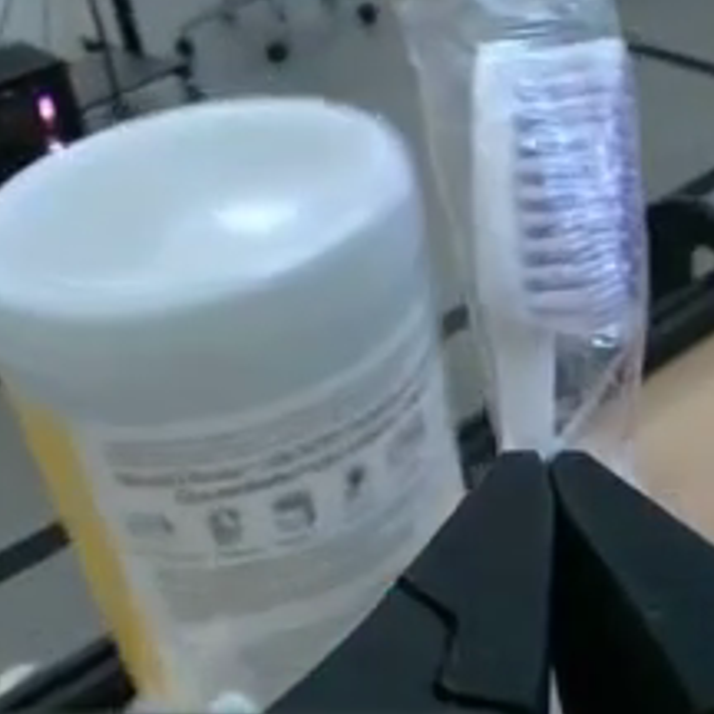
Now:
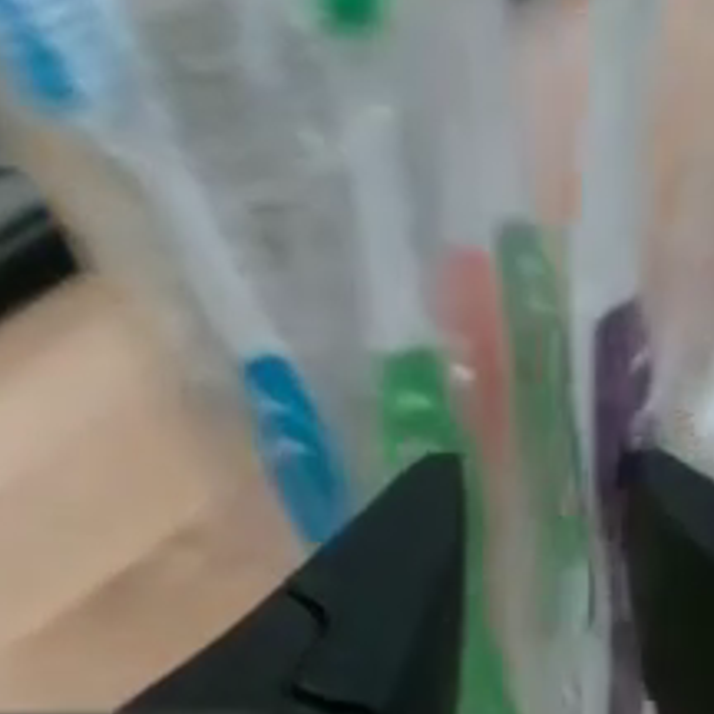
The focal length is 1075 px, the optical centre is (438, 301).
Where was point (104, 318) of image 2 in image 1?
out of view
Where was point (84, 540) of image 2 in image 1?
out of view
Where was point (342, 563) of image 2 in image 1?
on the gripper
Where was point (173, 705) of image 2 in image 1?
on the gripper
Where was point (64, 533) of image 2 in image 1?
out of view
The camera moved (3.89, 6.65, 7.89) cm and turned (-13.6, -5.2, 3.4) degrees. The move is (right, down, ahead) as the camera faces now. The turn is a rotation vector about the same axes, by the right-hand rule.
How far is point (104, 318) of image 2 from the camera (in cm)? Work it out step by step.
Same point in image 1: out of view, so can't triangulate
Depth ≈ 32.2 cm
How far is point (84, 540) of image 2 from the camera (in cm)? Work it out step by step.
Same point in image 1: out of view, so can't triangulate
Depth ≈ 26.5 cm
